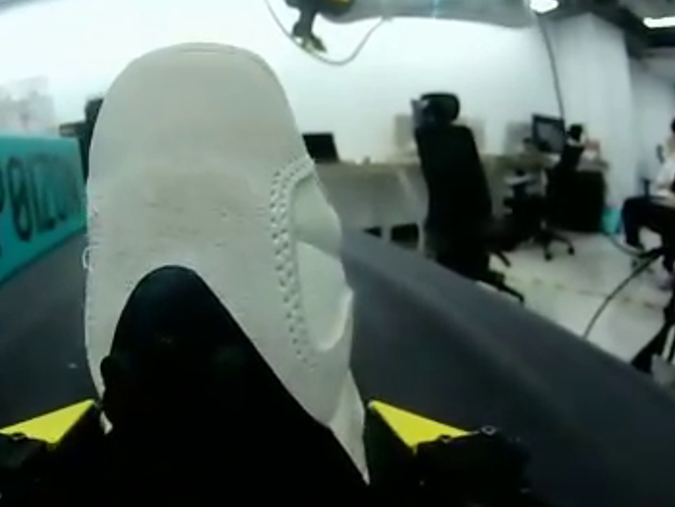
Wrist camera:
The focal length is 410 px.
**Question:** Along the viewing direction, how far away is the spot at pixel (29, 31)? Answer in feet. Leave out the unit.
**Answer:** 7.3

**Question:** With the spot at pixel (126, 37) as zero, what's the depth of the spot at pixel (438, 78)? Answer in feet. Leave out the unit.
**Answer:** 3.2

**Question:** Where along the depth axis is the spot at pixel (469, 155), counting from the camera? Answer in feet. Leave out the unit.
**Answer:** 6.1

